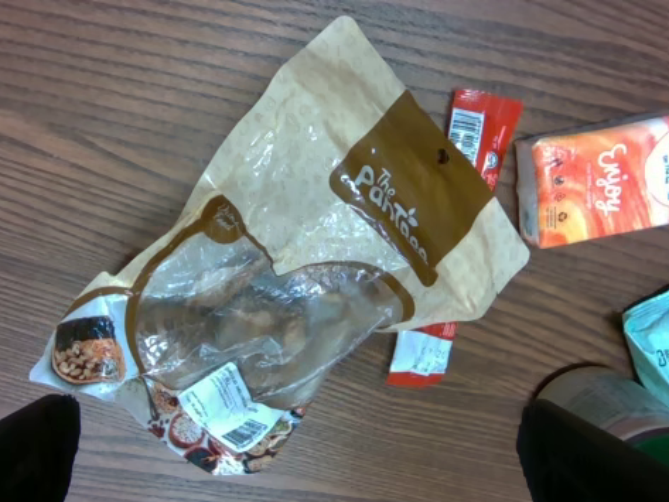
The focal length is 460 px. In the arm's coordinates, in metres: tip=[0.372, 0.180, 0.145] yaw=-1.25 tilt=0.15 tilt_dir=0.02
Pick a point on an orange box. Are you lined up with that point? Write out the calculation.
Orange box: pixel (608, 177)
Going straight down, the gripper lands at: (291, 255)
Offset right in the image ≈ 0.144 m
Offset up in the image ≈ 0.035 m
Image right, in the arm's axes = (cos(yaw), sin(yaw)) = (cos(-1.25), sin(-1.25)) = (0.315, -0.949)
Image up, in the arm's axes = (-sin(yaw), cos(yaw)) = (0.949, 0.315)
Move = offset right * image right + offset up * image up = 0.144 * (0.315, -0.949) + 0.035 * (0.949, 0.315) = (0.079, -0.126) m
Goal = tip + move = (0.372, 0.180) + (0.079, -0.126) = (0.451, 0.054) m
Distance to move = sqrt(0.079^2 + (-0.126)^2) = 0.149 m
Lined up (within 0.02 m)? 0.149 >= 0.02, so no
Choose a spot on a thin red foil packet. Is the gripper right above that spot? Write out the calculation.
Thin red foil packet: pixel (485, 113)
Going straight down, the gripper lands at: (291, 255)
Offset right in the image ≈ 0.094 m
Offset up in the image ≈ 0.063 m
Image right, in the arm's axes = (cos(yaw), sin(yaw)) = (cos(-1.25), sin(-1.25)) = (0.315, -0.949)
Image up, in the arm's axes = (-sin(yaw), cos(yaw)) = (0.949, 0.315)
Move = offset right * image right + offset up * image up = 0.094 * (0.315, -0.949) + 0.063 * (0.949, 0.315) = (0.089, -0.069) m
Goal = tip + move = (0.372, 0.180) + (0.089, -0.069) = (0.461, 0.111) m
Distance to move = sqrt(0.089^2 + (-0.069)^2) = 0.113 m
Lined up (within 0.02 m)? 0.113 >= 0.02, so no
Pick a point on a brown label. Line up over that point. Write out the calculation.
Brown label: pixel (405, 178)
Going straight down, the gripper lands at: (291, 255)
Offset right in the image ≈ 0.051 m
Offset up in the image ≈ 0.035 m
Image right, in the arm's axes = (cos(yaw), sin(yaw)) = (cos(-1.25), sin(-1.25)) = (0.315, -0.949)
Image up, in the arm's axes = (-sin(yaw), cos(yaw)) = (0.949, 0.315)
Move = offset right * image right + offset up * image up = 0.051 * (0.315, -0.949) + 0.035 * (0.949, 0.315) = (0.049, -0.037) m
Goal = tip + move = (0.372, 0.180) + (0.049, -0.037) = (0.421, 0.143) m
Distance to move = sqrt(0.049^2 + (-0.037)^2) = 0.061 m
Already lined up (within 0.02 m)? 0.061 >= 0.02, so no
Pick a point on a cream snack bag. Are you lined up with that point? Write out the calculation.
Cream snack bag: pixel (341, 238)
Going straight down, the gripper lands at: (291, 255)
Offset right in the image ≈ 0.022 m
Offset up in the image ≈ 0.010 m
Image right, in the arm's axes = (cos(yaw), sin(yaw)) = (cos(-1.25), sin(-1.25)) = (0.315, -0.949)
Image up, in the arm's axes = (-sin(yaw), cos(yaw)) = (0.949, 0.315)
Move = offset right * image right + offset up * image up = 0.022 * (0.315, -0.949) + 0.010 * (0.949, 0.315) = (0.016, -0.018) m
Goal = tip + move = (0.372, 0.180) + (0.016, -0.018) = (0.388, 0.162) m
Distance to move = sqrt(0.016^2 + (-0.018)^2) = 0.024 m
Lined up (within 0.02 m)? 0.024 >= 0.02, so no
